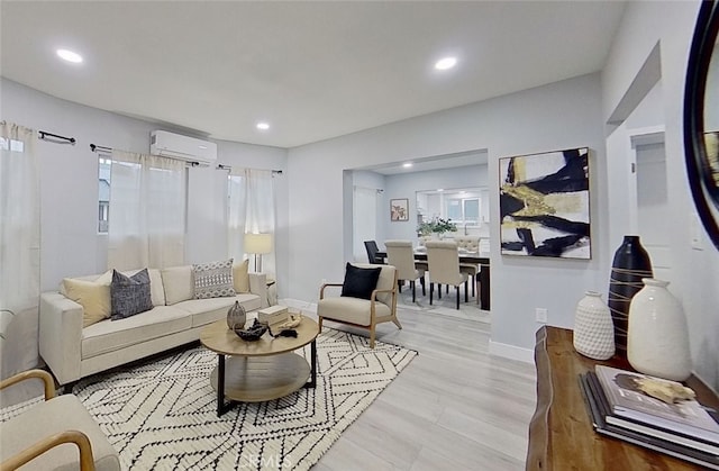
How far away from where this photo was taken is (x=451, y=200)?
803 cm

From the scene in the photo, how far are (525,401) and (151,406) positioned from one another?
9.03 feet

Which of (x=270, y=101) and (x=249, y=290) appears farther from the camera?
(x=249, y=290)

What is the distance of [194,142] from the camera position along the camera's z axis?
3820 mm

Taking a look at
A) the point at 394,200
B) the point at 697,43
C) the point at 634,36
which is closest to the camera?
the point at 697,43

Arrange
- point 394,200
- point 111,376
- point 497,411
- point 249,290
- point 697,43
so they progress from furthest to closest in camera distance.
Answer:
1. point 394,200
2. point 249,290
3. point 111,376
4. point 497,411
5. point 697,43

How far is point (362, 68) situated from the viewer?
2.44m

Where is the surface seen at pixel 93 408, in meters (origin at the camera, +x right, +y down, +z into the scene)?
(-1.90, 1.24, 2.14)

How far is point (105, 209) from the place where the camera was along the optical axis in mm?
3297

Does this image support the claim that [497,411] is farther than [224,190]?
No

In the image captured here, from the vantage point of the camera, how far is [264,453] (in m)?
1.72

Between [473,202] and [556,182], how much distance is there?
5.24 meters

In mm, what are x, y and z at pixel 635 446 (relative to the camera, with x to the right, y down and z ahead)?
(629, 482, 682)

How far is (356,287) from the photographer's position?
3662mm

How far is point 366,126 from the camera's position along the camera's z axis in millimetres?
3920

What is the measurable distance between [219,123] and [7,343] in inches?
113

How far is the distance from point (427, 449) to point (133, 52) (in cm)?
335

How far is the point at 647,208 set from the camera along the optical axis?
3207 millimetres

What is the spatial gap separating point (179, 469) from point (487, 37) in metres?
3.24

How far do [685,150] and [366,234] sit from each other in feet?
21.6

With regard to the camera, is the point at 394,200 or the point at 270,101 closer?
the point at 270,101

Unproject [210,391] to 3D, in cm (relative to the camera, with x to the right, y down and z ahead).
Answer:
(-117, 122, 234)

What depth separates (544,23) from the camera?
6.29 ft
